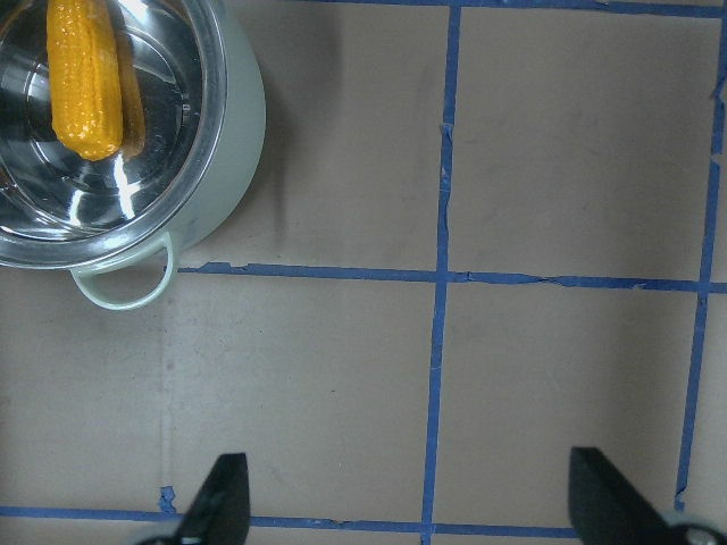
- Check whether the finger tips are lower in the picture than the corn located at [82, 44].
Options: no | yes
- yes
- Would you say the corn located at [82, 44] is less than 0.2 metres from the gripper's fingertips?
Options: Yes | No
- No
